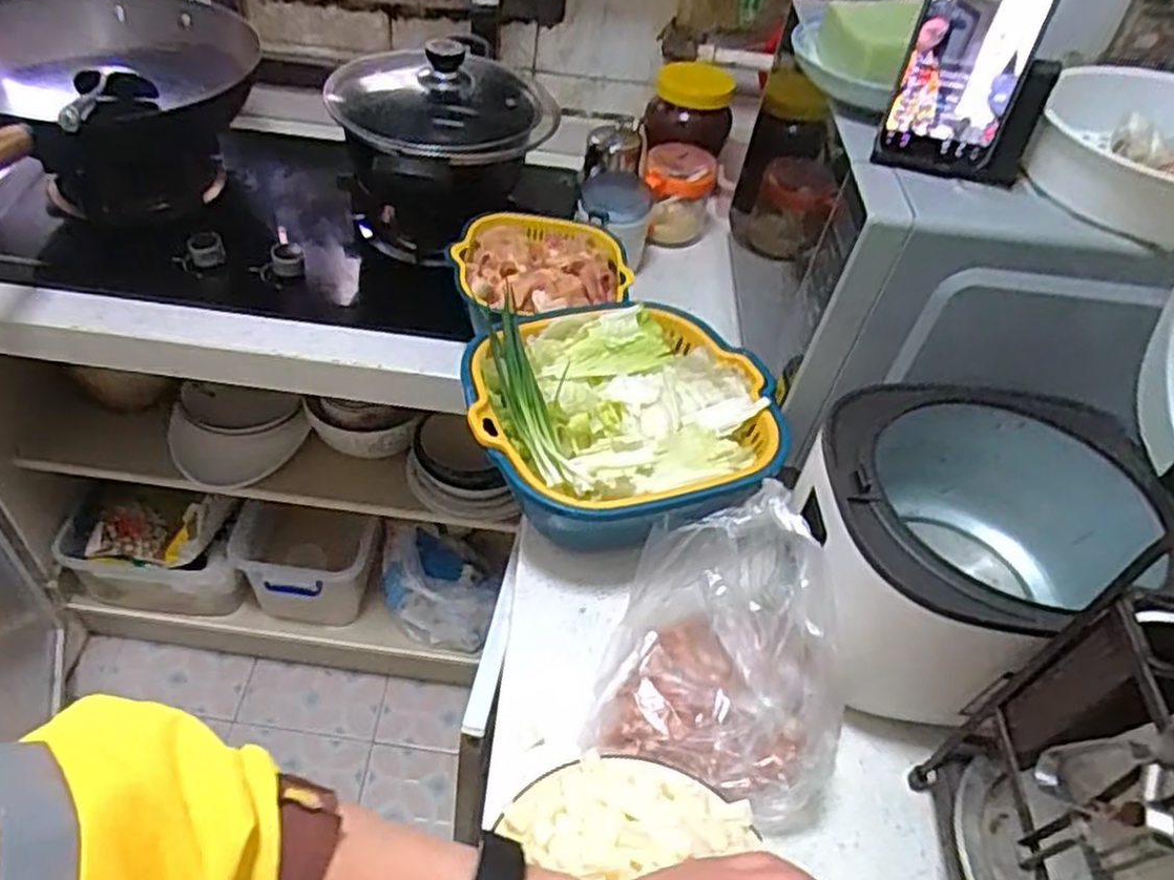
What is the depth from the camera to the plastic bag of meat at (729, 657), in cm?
55.3
